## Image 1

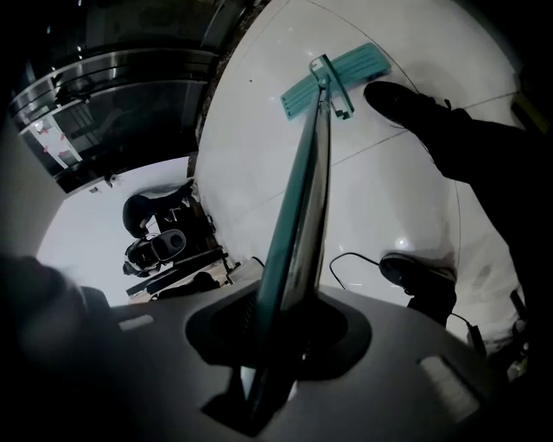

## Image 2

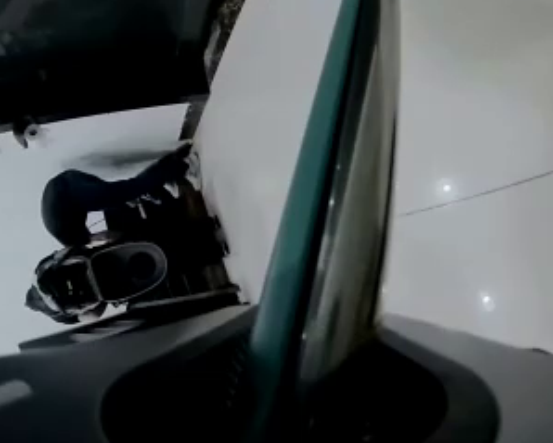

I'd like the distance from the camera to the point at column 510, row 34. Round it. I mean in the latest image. About 0.30 metres
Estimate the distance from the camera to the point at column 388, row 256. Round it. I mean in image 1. About 0.39 metres
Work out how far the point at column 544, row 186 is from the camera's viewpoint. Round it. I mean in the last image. About 0.35 metres
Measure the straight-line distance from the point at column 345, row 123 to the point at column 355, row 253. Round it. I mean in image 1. About 0.48 metres
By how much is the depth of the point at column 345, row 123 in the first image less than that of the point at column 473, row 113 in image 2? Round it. 0.07 metres
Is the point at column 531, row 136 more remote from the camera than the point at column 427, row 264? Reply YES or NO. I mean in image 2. NO
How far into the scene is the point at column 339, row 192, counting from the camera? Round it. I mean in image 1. About 0.45 metres
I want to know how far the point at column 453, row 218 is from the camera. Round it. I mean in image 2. About 0.52 metres
